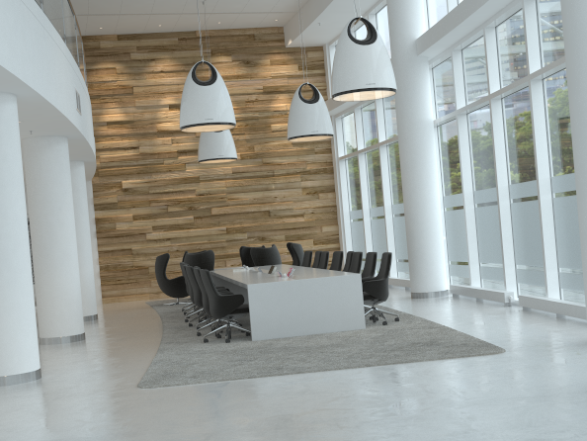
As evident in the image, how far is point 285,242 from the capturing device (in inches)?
891

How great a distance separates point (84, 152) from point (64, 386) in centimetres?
766

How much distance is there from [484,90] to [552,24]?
278cm

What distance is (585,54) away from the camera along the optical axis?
836 cm

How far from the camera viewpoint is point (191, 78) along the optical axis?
1355 cm

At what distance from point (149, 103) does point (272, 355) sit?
542 inches

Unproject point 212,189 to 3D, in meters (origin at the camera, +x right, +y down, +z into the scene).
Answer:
(-2.05, -0.79, 22.44)

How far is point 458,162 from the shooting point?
15499 mm

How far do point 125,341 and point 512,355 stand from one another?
628 centimetres

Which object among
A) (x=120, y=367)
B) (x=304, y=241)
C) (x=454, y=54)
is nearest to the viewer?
(x=120, y=367)

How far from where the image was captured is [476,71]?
14.3m

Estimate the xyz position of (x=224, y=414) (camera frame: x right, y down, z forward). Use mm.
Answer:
(-525, 1486, 6688)

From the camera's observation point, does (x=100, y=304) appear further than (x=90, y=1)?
Yes

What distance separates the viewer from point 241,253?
2096 cm

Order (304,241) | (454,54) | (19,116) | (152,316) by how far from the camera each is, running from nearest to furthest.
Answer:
(19,116) < (454,54) < (152,316) < (304,241)

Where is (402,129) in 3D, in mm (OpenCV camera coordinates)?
(1951, -1630, 15639)

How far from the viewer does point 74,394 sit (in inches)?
328

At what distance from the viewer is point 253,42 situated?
22.7 meters

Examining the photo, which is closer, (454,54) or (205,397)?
(205,397)

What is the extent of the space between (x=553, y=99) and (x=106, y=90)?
13539 millimetres

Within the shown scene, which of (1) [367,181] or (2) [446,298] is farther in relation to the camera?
(1) [367,181]

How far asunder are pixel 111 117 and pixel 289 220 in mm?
5175

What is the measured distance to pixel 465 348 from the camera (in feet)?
29.2
